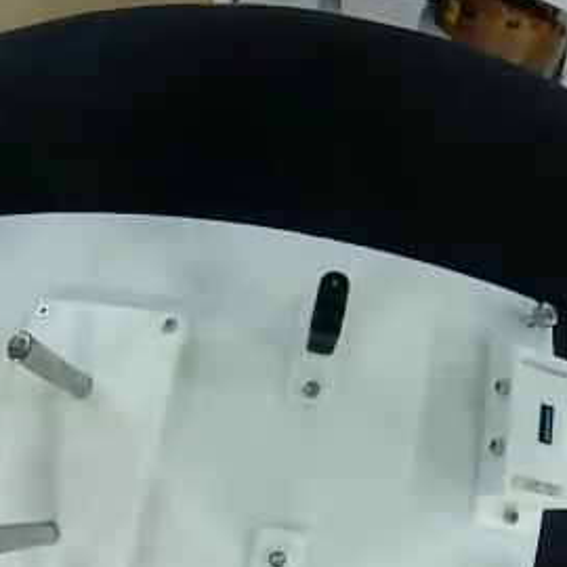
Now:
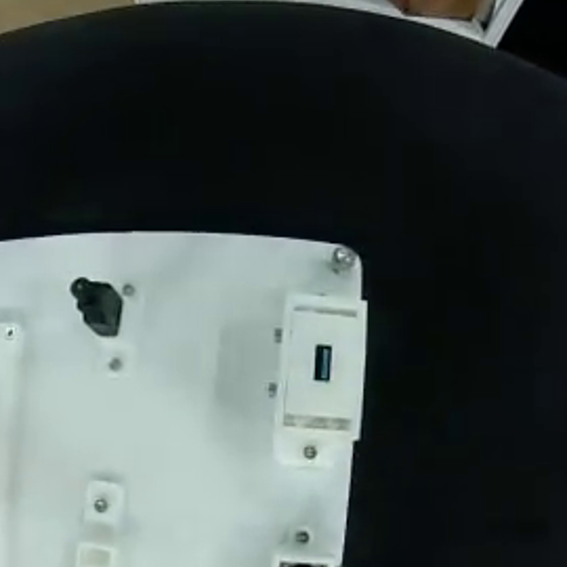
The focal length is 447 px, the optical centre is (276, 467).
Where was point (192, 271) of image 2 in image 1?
[395, 298]
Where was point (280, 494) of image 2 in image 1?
[474, 558]
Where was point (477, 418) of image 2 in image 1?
out of view
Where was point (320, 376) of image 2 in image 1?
[543, 438]
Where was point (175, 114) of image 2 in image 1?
[352, 124]
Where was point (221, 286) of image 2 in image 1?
[427, 321]
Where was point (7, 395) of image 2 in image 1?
[155, 404]
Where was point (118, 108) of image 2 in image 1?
[285, 103]
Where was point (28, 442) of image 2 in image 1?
[177, 466]
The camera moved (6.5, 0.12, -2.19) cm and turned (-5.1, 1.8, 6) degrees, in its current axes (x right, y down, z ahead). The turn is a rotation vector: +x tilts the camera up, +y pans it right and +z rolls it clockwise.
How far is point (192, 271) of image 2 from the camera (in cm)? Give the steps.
In image 1: (395, 298)
Lens distortion: too large to triangulate
Estimated depth ≈ 16.6 cm
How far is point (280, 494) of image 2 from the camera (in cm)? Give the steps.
In image 1: (474, 558)
Lens distortion: too large to triangulate
Estimated depth ≈ 16.7 cm
